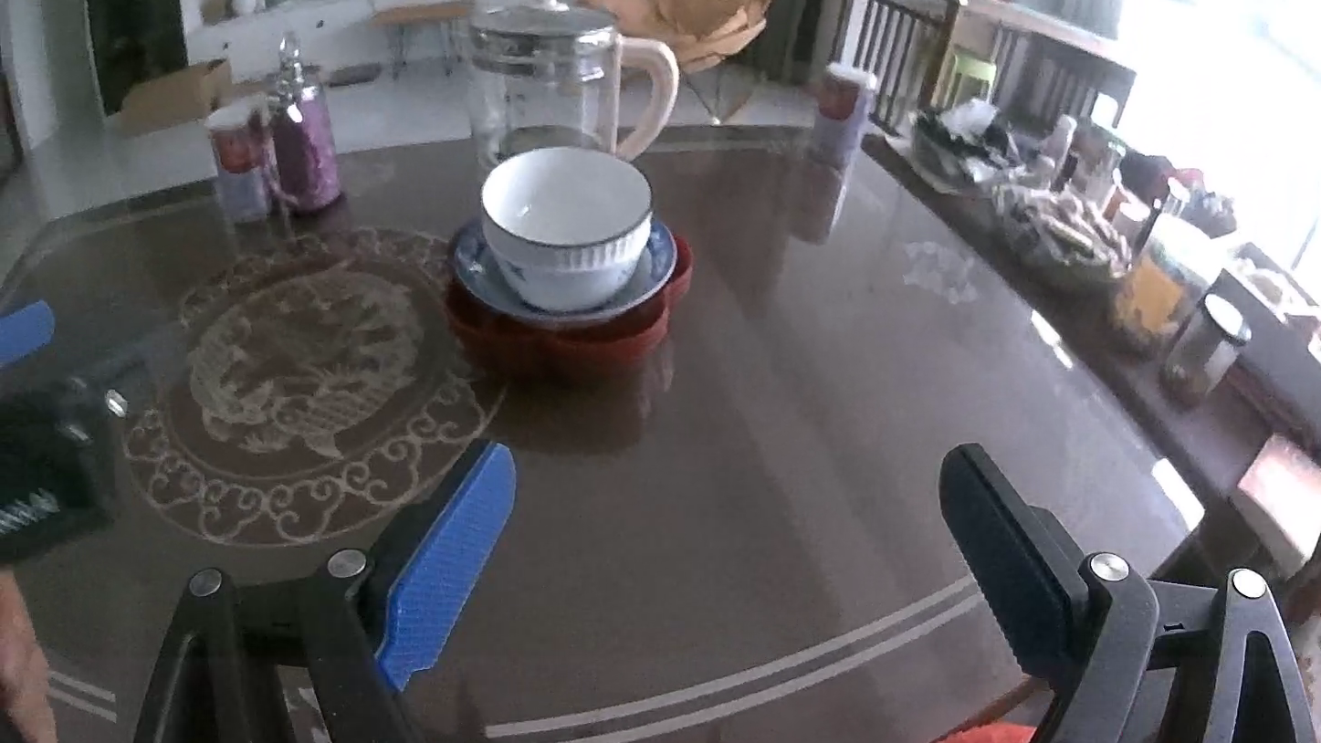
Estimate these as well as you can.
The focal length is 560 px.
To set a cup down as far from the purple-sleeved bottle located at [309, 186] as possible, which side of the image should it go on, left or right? Right
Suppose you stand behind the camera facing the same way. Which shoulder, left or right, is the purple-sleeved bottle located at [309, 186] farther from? Right
